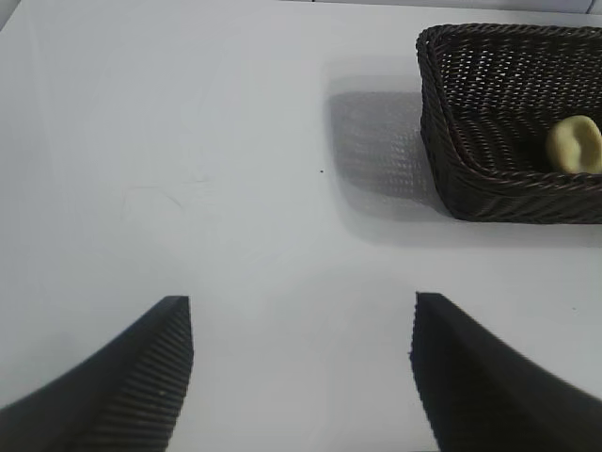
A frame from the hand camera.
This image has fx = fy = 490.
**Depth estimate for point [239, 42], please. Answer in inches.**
Approximately 23 in

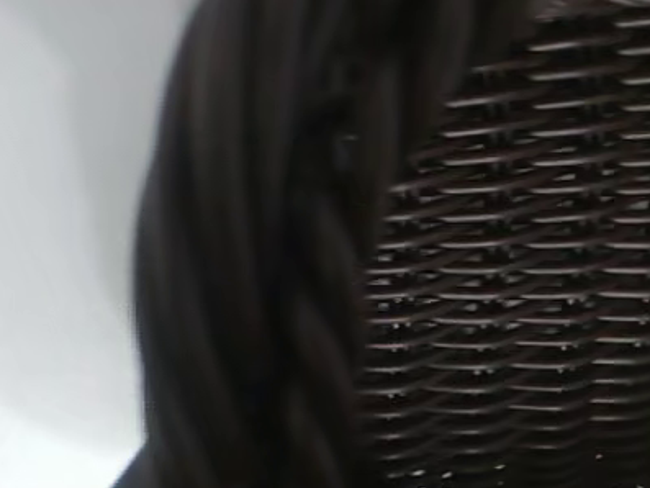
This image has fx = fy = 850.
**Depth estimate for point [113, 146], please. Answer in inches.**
Approximately 7 in

